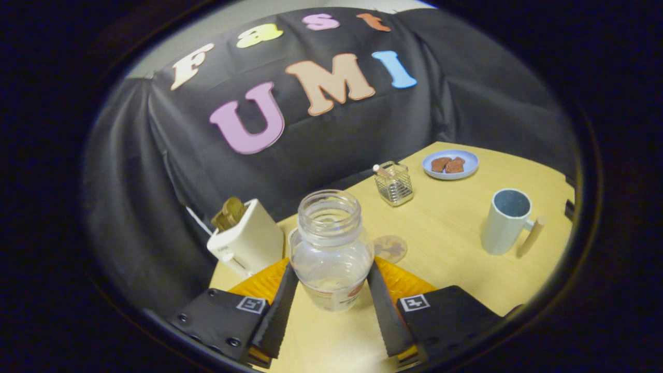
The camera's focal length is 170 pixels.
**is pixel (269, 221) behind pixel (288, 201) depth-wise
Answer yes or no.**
no

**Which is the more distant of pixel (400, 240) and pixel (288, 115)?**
pixel (288, 115)

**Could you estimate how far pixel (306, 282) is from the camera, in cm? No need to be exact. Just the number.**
11

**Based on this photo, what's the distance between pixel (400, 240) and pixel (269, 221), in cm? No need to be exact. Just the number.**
33

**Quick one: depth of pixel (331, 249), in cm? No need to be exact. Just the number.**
10

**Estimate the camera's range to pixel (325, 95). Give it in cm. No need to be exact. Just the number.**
58

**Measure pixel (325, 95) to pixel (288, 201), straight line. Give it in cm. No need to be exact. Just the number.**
54

